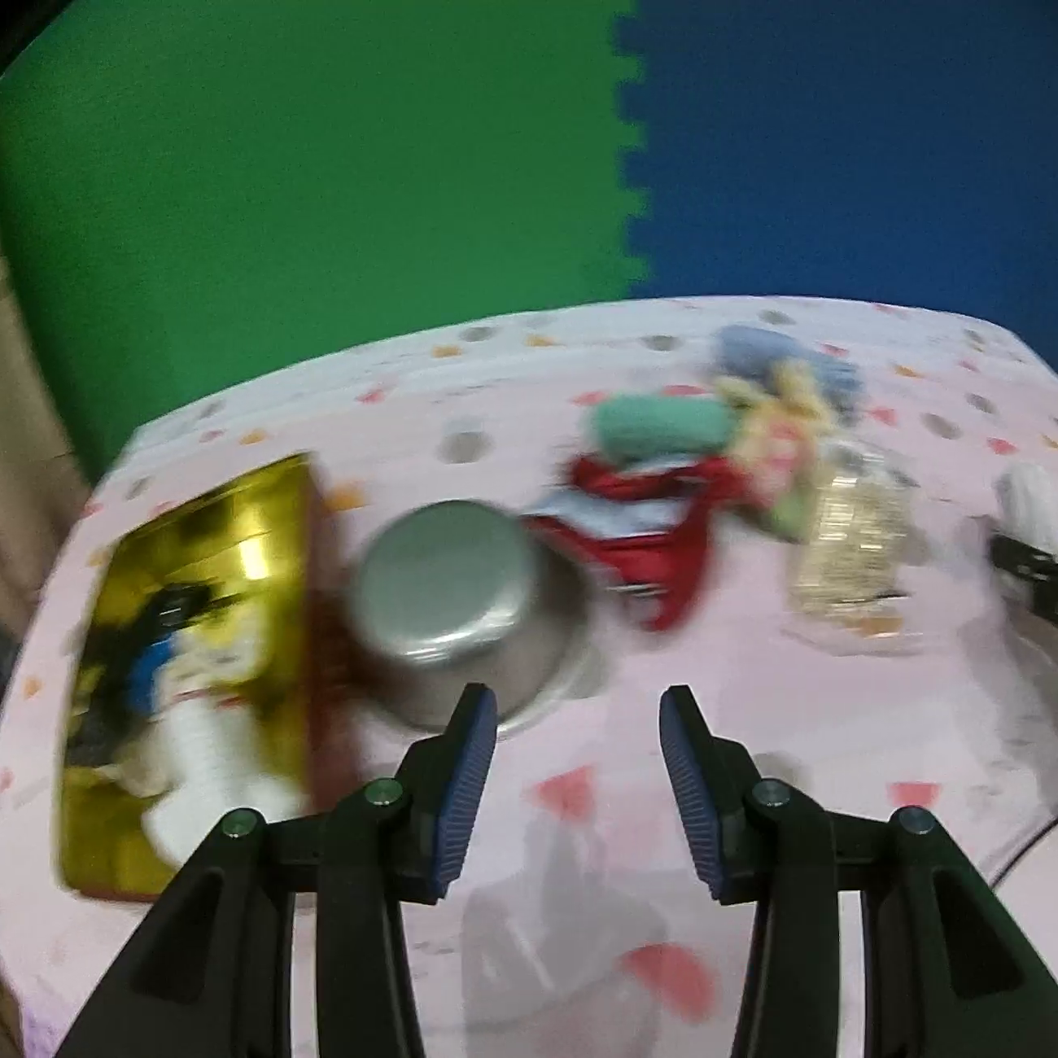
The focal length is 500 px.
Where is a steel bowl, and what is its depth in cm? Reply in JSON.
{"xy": [460, 596], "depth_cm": 19.5}
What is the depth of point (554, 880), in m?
0.155
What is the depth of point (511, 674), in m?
0.195
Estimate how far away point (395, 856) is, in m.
0.066
